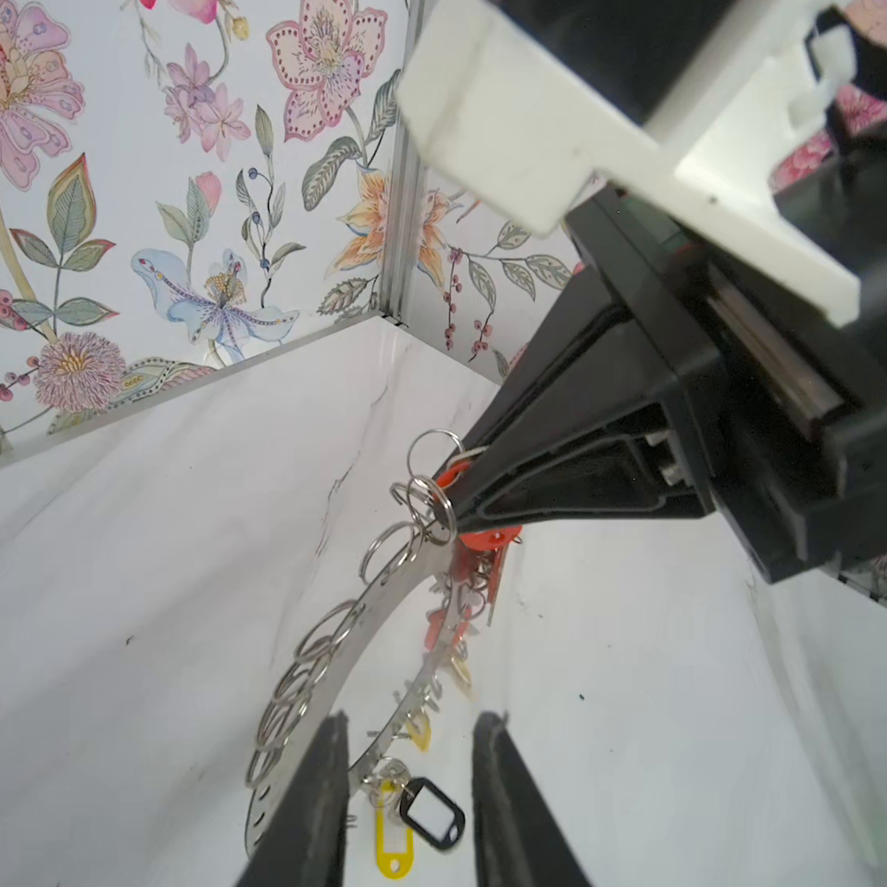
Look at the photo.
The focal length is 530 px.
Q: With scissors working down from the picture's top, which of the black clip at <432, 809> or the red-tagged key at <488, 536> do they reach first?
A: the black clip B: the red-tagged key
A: B
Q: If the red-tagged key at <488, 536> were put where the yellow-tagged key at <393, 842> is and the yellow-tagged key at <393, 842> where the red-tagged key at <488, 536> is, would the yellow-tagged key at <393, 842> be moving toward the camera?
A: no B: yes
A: B
